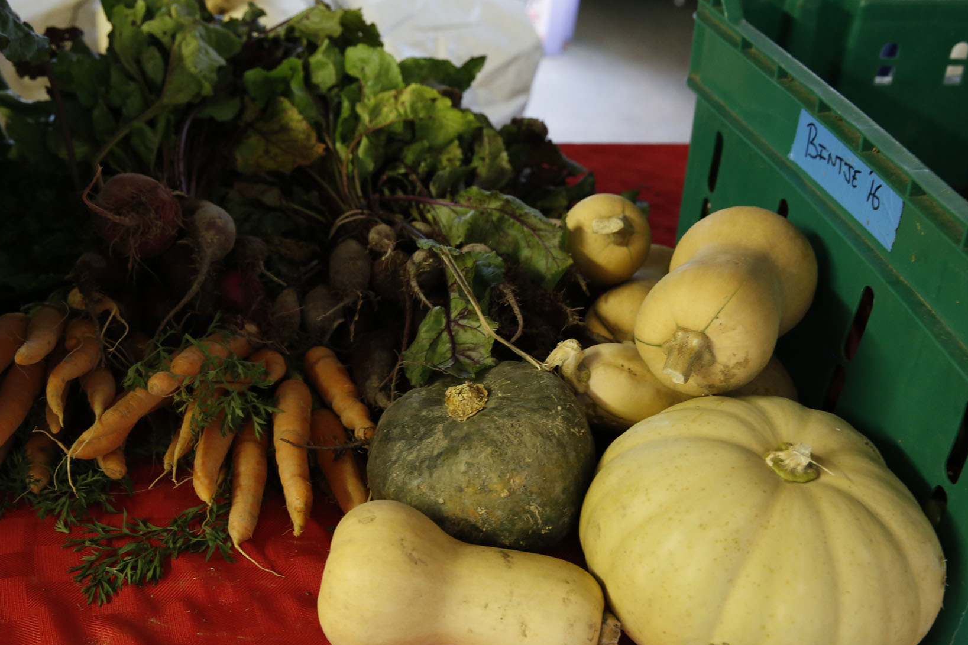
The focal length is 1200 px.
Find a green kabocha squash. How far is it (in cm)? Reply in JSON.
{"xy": [488, 456], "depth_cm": 84.8}
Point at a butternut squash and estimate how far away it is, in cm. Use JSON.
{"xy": [455, 597], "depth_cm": 80.5}
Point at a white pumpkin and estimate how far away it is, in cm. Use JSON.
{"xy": [761, 548], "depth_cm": 75.8}
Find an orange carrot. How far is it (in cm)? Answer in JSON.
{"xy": [294, 448], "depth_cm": 94.8}
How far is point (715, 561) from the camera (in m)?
0.758
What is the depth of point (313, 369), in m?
1.043
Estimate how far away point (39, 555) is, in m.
0.901
